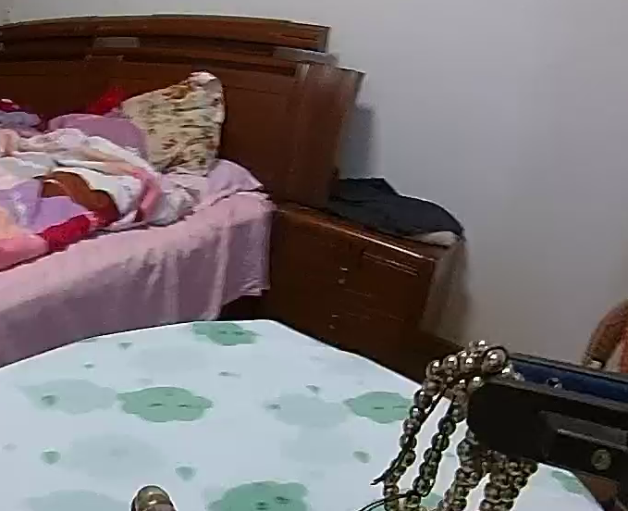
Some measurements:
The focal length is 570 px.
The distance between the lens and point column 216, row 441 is 0.38 metres.
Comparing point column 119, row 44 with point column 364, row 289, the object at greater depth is point column 119, row 44.
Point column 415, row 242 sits 1.70 metres from the camera.
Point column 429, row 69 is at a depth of 1.88 metres.
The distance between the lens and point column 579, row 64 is 1.69 metres.
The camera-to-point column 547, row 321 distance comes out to 1.88 metres.
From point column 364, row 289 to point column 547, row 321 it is 0.71 metres.
